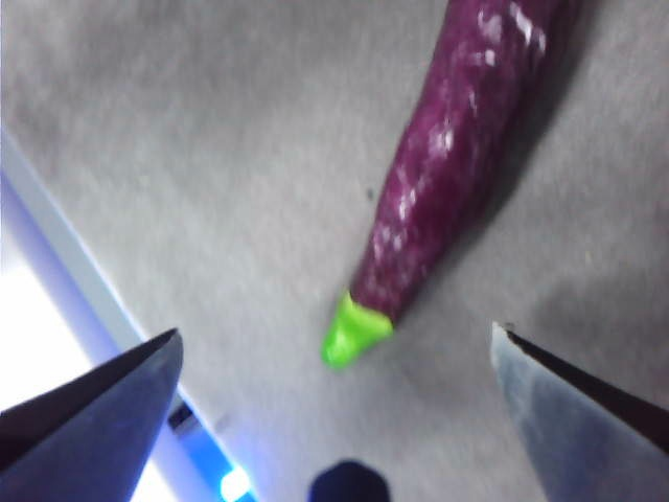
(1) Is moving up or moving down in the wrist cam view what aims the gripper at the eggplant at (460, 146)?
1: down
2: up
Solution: 2
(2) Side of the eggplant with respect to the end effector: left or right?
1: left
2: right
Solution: 2
